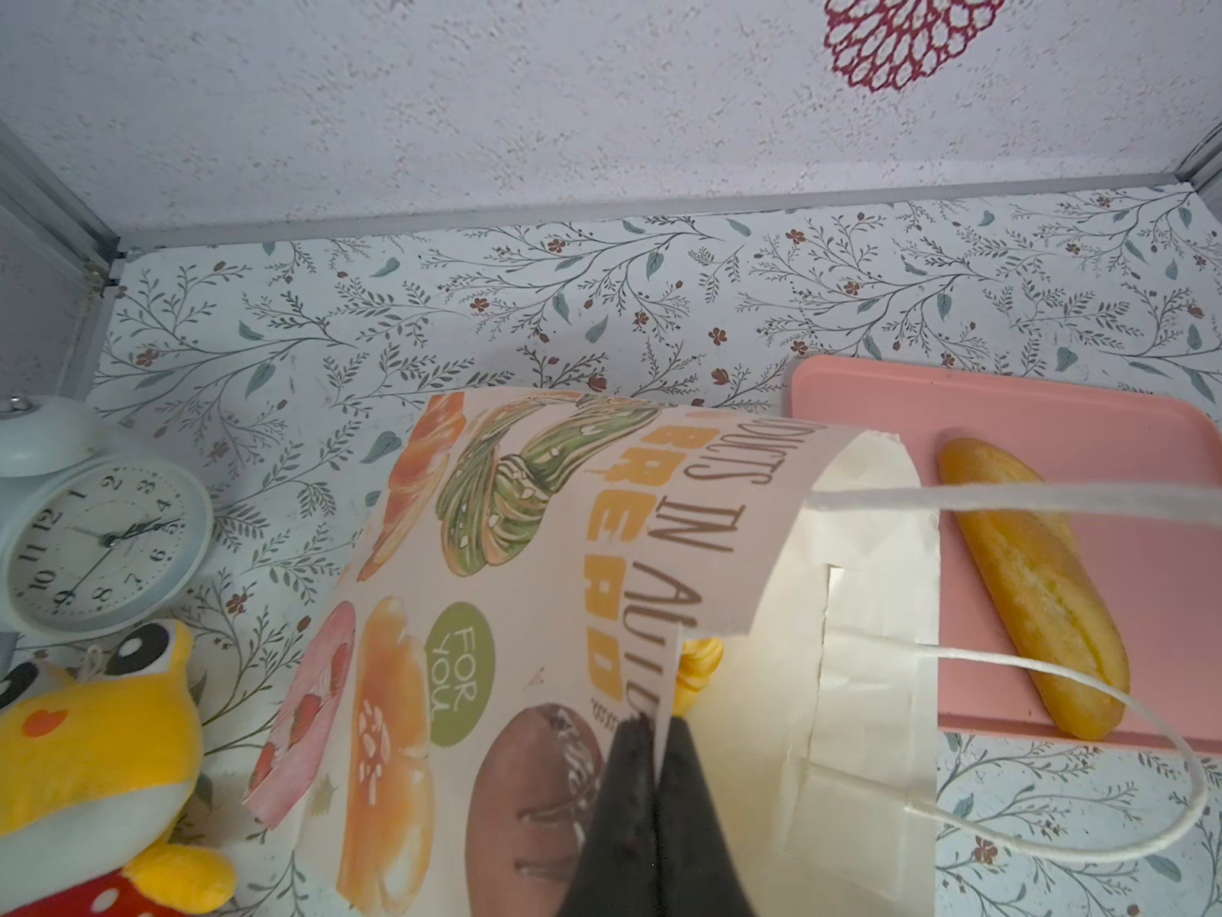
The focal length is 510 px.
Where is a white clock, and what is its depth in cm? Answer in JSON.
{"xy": [86, 517], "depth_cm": 28.3}
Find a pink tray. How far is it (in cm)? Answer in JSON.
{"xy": [1186, 581], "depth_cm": 40.0}
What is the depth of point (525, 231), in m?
0.49
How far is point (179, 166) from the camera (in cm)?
44.0
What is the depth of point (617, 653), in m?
0.10
